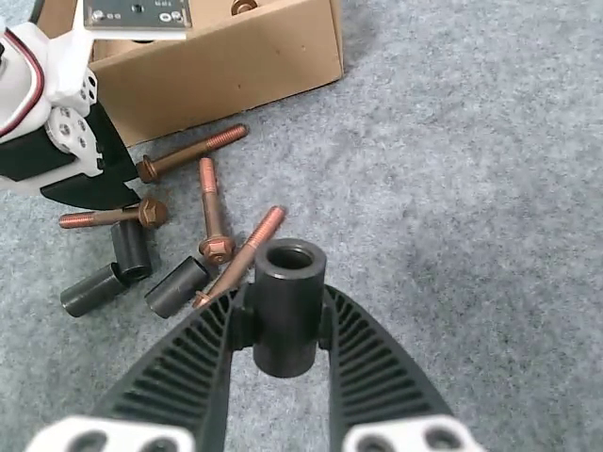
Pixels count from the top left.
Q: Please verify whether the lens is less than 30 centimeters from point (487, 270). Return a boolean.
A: True
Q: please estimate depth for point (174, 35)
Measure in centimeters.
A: Close to 16.5 centimeters.
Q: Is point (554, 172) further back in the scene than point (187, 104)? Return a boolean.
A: False
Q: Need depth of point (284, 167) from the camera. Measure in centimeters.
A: The depth is 27.4 centimeters.
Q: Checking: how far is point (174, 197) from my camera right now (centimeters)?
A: Close to 28.0 centimeters.
